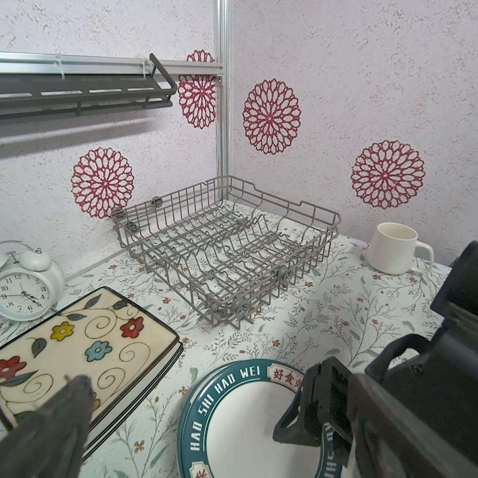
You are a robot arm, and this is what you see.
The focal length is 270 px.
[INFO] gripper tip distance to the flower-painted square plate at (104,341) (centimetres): 39
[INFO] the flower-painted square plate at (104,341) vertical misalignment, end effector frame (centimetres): down 24
